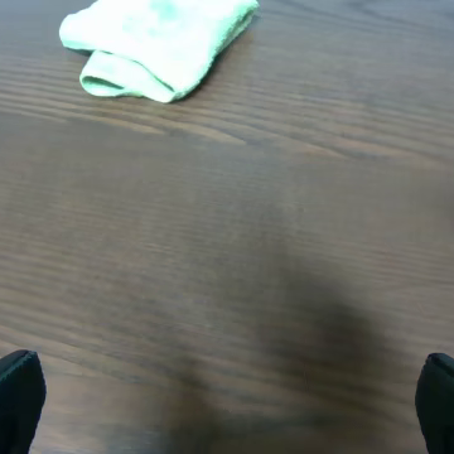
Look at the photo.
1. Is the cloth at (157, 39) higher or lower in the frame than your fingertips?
higher
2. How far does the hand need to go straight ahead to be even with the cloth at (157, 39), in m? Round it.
about 0.30 m
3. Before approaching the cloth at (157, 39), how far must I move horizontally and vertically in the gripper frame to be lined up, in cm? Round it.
left by 6 cm; up by 6 cm
